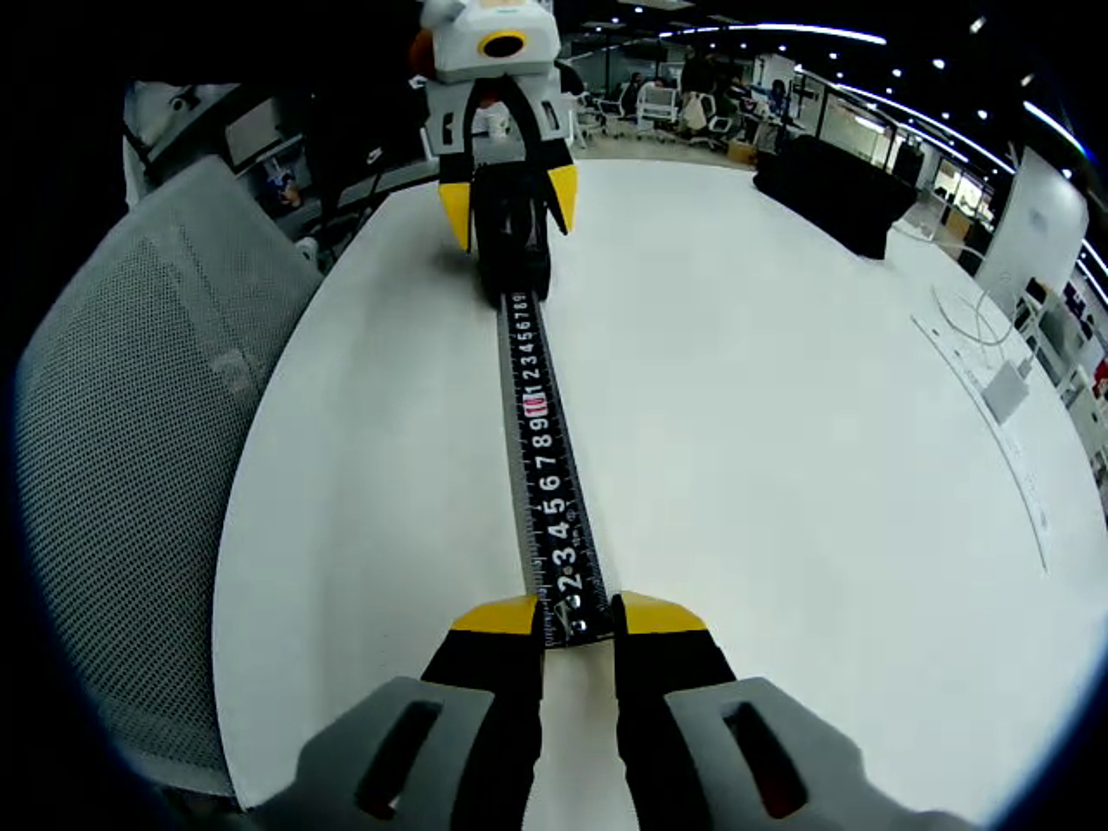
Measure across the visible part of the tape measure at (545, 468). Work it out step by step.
Actual size ≈ 2.7 cm
Edges: (511, 476), (573, 462)
Size in pixels = √((573 - 511)² + (476 - 462)²) = 64 px
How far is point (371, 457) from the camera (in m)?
0.16
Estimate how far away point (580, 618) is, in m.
0.11
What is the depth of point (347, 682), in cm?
10.1
